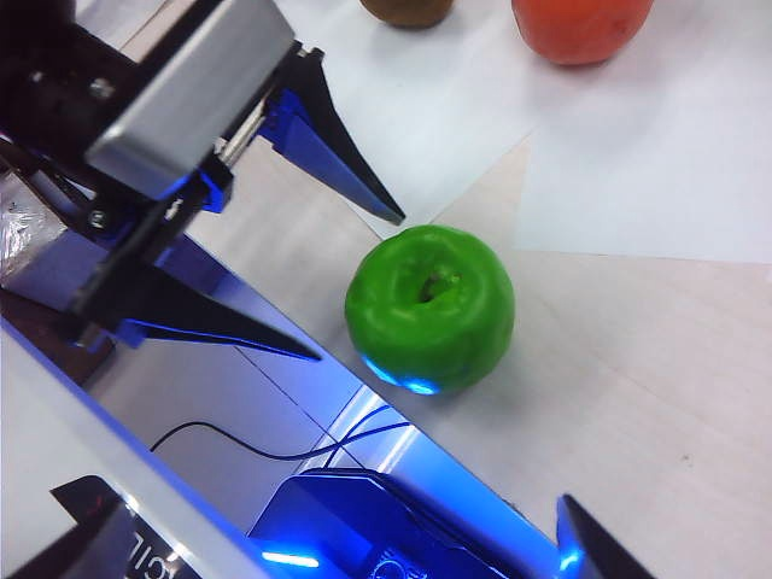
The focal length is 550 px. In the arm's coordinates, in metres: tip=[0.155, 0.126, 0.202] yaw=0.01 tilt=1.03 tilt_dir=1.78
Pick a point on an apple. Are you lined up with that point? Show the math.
Apple: pixel (430, 296)
Spot straight below the gripper: (501, 537)
Offset right in the image ≈ -0.017 m
Offset up in the image ≈ 0.096 m
Image right, in the arm's axes = (cos(yaw), sin(yaw)) = (cos(0.01), sin(0.01)) = (1.000, 0.010)
Image up, in the arm's axes = (-sin(yaw), cos(yaw)) = (-0.010, 1.000)
Move = offset right × image right + offset up × image up = -0.017 × (1.000, 0.010) + 0.096 × (-0.010, 1.000) = (-0.018, 0.096) m
New position = tip + move = (0.155, 0.126) + (-0.018, 0.096) = (0.137, 0.222) m
Distance to move = √((-0.018)² + 0.096²) = 0.098 m
Lined up (within 0.02 m)? 0.098 ≥ 0.02, so no
